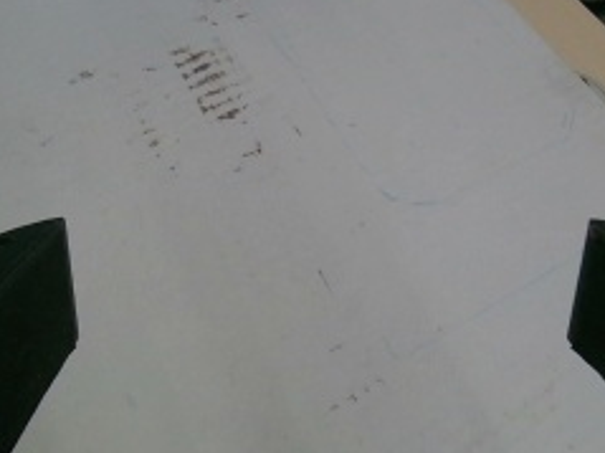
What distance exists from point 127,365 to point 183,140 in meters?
0.146

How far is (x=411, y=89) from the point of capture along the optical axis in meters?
0.401

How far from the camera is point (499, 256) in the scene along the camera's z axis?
350mm

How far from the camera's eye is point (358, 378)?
0.302 metres

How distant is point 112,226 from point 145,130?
0.071 m

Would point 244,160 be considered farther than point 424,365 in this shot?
Yes

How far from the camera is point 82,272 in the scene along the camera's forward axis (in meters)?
0.305

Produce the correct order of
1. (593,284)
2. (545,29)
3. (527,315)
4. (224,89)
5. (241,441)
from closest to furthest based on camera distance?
(593,284), (241,441), (527,315), (224,89), (545,29)

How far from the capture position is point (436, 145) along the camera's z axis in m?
0.382

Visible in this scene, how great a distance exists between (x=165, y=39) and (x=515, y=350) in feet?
1.014

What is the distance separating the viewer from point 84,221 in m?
0.318

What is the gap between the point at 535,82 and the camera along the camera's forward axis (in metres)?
0.422

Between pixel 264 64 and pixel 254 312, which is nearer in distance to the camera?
pixel 254 312

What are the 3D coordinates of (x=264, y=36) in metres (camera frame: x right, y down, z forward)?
(-0.029, -0.141, 0.404)

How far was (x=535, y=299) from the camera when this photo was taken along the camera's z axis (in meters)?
0.340

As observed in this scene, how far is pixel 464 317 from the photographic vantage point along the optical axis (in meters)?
0.328

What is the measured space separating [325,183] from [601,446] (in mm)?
211

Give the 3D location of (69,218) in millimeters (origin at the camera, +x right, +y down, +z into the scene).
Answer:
(-138, -5, 317)

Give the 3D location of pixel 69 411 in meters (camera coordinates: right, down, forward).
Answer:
(-0.117, 0.093, 0.272)

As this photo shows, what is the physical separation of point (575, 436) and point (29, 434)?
284mm

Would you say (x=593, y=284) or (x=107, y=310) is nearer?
(x=593, y=284)

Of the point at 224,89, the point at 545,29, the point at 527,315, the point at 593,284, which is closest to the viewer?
the point at 593,284

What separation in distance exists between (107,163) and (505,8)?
0.341m
